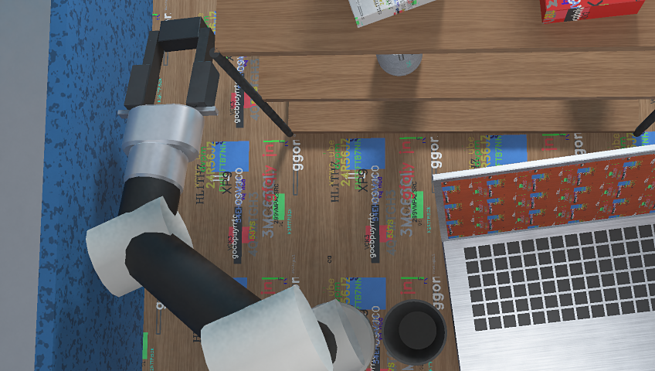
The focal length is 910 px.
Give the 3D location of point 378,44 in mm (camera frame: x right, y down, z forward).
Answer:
(48, -133, 859)

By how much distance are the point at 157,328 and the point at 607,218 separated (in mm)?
630

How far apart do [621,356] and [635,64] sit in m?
0.388

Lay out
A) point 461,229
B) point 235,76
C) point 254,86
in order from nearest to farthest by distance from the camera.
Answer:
point 235,76 < point 461,229 < point 254,86

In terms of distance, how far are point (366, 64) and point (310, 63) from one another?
0.066m

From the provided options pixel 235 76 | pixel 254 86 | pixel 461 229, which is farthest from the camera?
pixel 254 86

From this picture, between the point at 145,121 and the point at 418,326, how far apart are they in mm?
459

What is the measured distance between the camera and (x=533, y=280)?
119.8cm

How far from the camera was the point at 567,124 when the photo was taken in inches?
47.94

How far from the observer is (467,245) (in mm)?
1217

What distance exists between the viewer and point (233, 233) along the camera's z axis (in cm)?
127.5

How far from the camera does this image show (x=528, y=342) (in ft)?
3.901

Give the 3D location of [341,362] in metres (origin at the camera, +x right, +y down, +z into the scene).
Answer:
(0.016, 0.195, 1.004)

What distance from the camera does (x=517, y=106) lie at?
1.230m

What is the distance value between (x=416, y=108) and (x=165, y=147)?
1.271 ft

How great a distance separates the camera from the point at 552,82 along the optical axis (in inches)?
40.55

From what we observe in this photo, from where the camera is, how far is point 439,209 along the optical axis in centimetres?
112.4

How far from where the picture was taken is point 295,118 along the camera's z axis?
127.0 cm

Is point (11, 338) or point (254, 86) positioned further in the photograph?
point (11, 338)

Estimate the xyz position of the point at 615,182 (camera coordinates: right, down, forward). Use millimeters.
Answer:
(346, -3, 1089)

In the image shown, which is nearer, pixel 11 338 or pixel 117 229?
pixel 117 229

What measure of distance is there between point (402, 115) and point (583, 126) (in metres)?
0.243

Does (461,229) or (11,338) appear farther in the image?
(11,338)
